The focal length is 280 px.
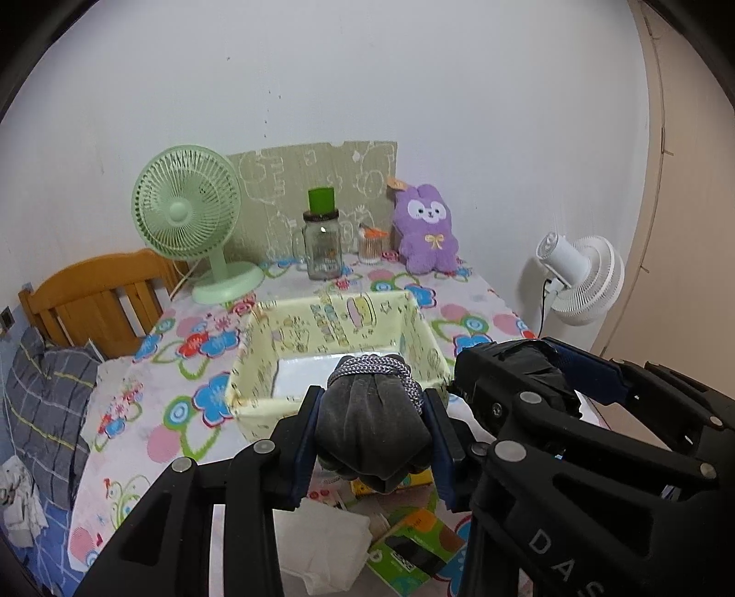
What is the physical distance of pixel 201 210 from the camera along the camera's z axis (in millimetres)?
378

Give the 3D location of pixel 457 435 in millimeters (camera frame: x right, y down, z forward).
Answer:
(28, 36, 82)

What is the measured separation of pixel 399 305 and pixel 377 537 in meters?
0.261

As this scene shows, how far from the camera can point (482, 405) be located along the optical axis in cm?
9.2

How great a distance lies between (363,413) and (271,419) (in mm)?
143

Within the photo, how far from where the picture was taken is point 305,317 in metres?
0.338

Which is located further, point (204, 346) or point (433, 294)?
point (433, 294)

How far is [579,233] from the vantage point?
777 mm

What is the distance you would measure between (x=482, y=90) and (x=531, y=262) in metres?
0.561

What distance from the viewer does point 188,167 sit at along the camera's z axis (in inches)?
13.08

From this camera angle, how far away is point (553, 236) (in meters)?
0.626

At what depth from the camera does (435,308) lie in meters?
0.492

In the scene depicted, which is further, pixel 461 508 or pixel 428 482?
pixel 428 482

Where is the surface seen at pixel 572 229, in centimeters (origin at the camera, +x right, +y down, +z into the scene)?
(70.1, -31.9, 76.2)

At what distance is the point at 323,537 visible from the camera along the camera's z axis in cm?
16.6

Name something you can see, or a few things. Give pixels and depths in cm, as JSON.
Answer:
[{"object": "pale yellow fabric box", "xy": [345, 322], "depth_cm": 35.0}, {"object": "green desk fan", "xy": [189, 221], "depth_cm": 37.7}, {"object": "white bottom panel", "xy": [308, 372], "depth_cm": 35.5}]

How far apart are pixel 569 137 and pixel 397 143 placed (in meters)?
0.579

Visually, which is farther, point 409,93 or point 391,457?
point 409,93
